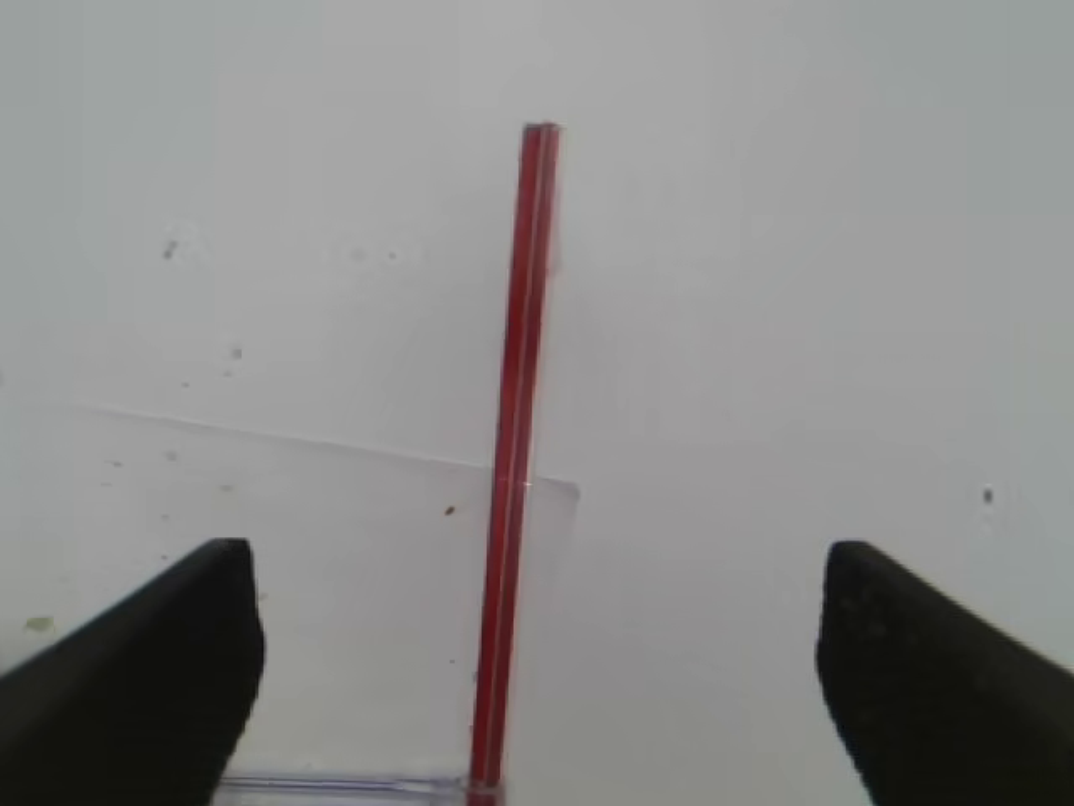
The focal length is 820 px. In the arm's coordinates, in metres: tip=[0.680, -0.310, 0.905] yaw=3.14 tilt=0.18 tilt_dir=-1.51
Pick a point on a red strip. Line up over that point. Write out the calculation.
Red strip: pixel (517, 455)
Where the gripper would land: (542, 398)
Offset right in the picture: about -0.008 m
Offset up in the picture: about -0.019 m
Picture right, in the arm's axes = (cos(yaw), sin(yaw)) = (cos(3.14), sin(3.14)) = (-1.000, 0.002)
Picture up, in the arm's axes = (-sin(yaw), cos(yaw)) = (-0.002, -1.000)
Move = offset right * picture right + offset up * picture up = -0.008 * (-1.000, 0.002) + (-0.019) * (-0.002, -1.000) = (0.008, 0.019) m
Target = tip + move = (0.680, -0.310) + (0.008, 0.019) = (0.688, -0.291) m
Length of the move = sqrt(0.008^2 + 0.019^2) = 0.021 m
Lined up before moving (within 0.02 m)? 0.021 >= 0.02, so no
